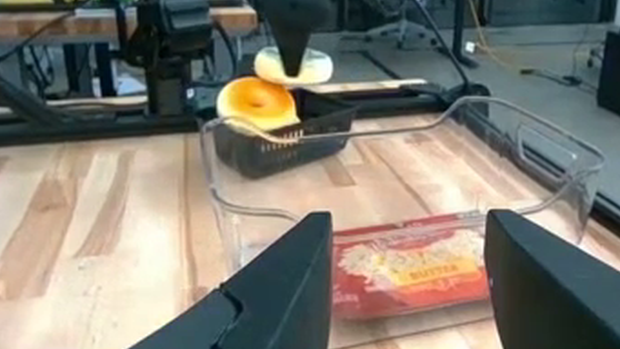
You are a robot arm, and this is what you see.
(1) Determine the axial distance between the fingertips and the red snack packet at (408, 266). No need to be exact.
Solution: 26 cm
